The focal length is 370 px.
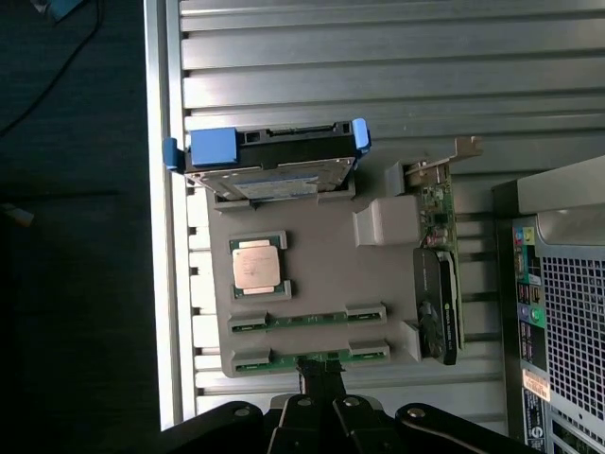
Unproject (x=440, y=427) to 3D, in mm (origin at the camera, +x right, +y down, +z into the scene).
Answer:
(35, 50, 95)

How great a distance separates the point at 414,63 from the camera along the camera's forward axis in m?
0.374

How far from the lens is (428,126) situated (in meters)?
0.372

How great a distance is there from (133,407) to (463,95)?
1294mm

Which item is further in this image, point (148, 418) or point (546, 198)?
point (148, 418)

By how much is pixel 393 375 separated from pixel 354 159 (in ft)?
0.785

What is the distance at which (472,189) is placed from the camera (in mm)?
369

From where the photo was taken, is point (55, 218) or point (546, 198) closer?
point (546, 198)

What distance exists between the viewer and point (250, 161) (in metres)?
0.215

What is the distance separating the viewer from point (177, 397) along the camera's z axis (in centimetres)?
36.7

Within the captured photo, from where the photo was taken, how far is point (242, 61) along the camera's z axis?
1.235 feet

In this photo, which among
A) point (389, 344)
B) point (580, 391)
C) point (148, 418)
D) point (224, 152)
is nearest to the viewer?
point (224, 152)

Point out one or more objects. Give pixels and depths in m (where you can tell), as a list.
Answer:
- upright expansion card (441,283): 0.285 m
- ram stick (319,357)
- CPU (256,268): 0.346 m

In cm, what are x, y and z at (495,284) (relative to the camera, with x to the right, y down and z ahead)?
(19.1, 5.2, 36.4)

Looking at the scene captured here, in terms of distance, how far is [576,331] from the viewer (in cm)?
27.3

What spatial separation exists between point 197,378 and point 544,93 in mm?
451

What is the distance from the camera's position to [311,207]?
1.187 feet

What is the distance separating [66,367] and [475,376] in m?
1.308
